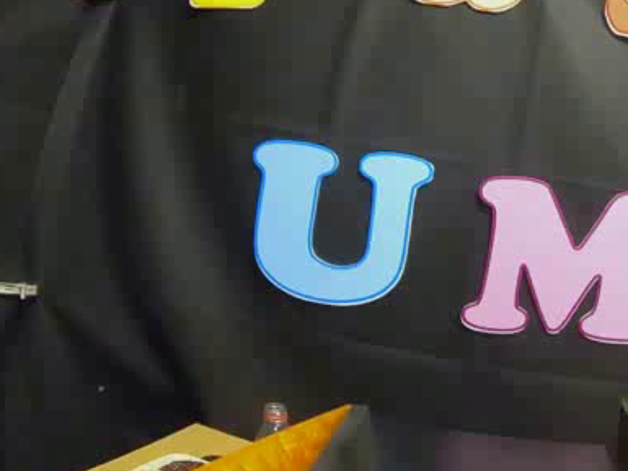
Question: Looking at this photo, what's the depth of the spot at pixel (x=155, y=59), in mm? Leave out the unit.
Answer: 1072

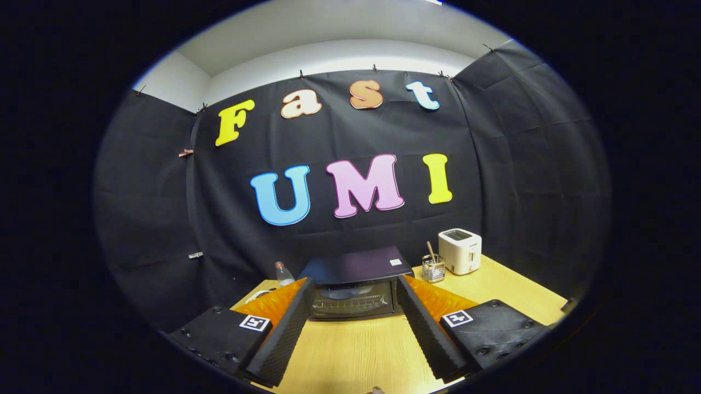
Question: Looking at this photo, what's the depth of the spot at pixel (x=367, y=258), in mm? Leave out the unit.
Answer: 551

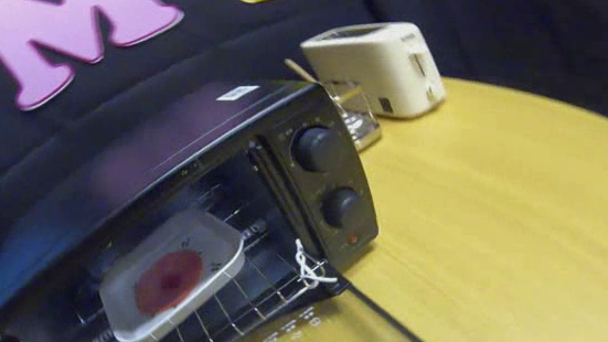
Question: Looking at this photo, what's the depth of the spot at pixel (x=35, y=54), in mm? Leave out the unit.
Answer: 483

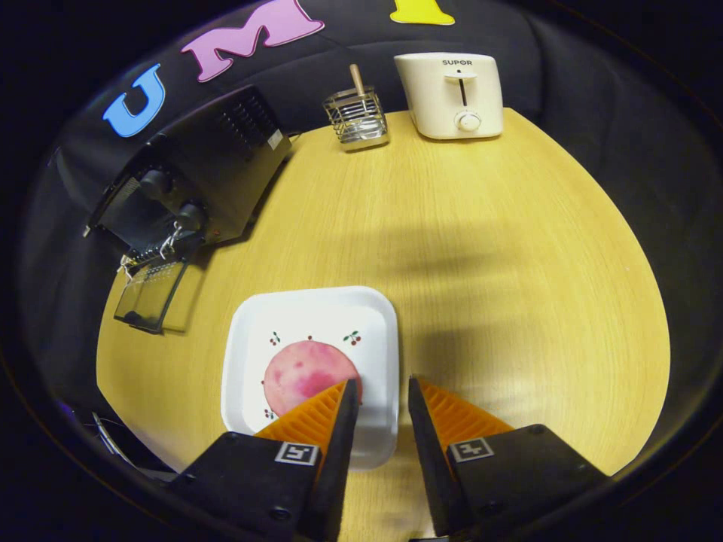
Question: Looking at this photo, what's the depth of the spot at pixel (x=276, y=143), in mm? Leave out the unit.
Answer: 338

